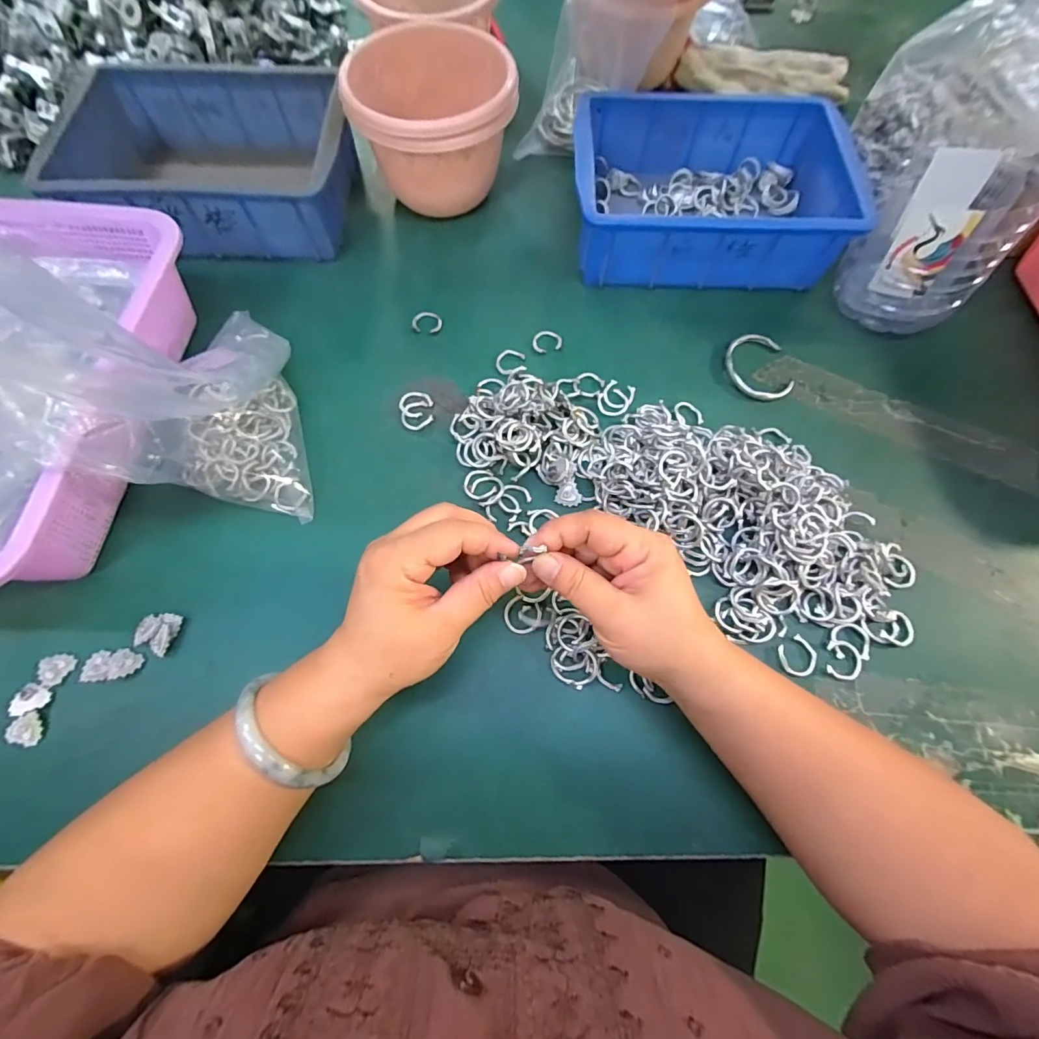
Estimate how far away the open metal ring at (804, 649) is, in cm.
31.0
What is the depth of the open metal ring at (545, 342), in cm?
41.0
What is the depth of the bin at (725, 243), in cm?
43.4
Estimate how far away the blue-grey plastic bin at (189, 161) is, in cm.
43.4
